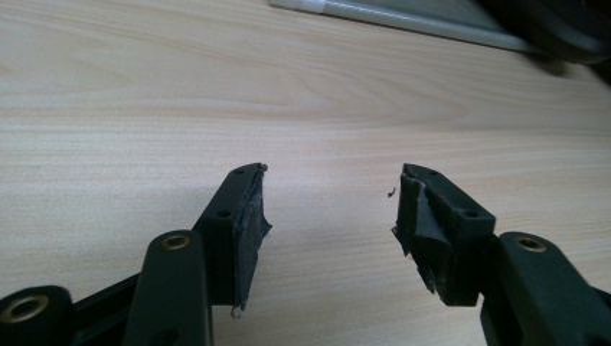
How much extra depth does point <555, 33> have over point <77, 55>? A rough figure will do.
0.12 m
